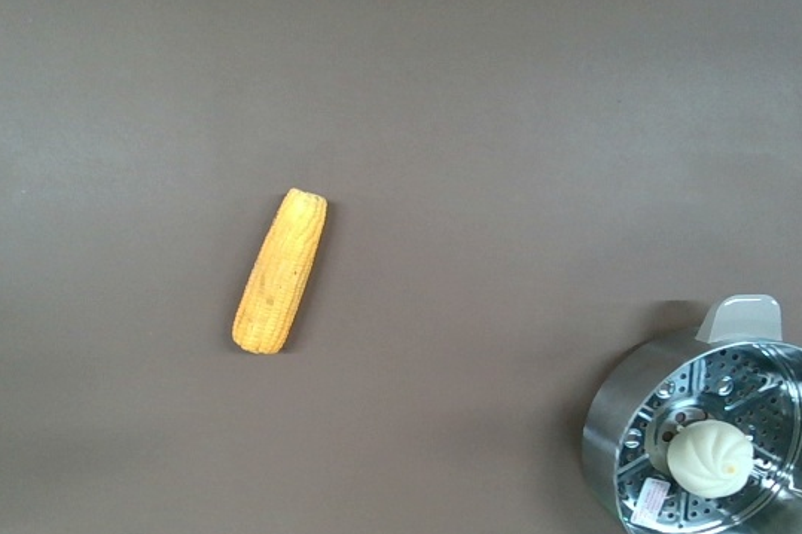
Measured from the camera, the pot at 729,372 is 586 mm away.
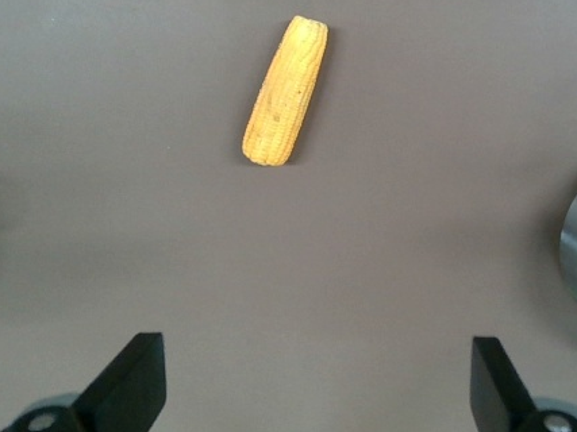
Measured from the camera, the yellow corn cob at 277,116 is 519 mm away.
